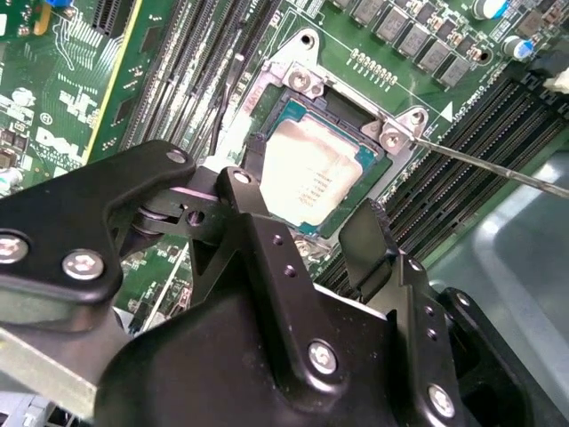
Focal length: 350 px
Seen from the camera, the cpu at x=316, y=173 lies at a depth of 15.6 centimeters.
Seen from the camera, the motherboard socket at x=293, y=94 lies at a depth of 14.4 centimeters.
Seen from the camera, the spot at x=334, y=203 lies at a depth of 16.4 centimeters.
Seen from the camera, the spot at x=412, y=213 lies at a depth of 17.2 centimeters.
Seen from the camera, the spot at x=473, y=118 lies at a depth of 14.4 centimeters.
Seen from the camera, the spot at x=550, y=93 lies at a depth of 12.9 centimeters.
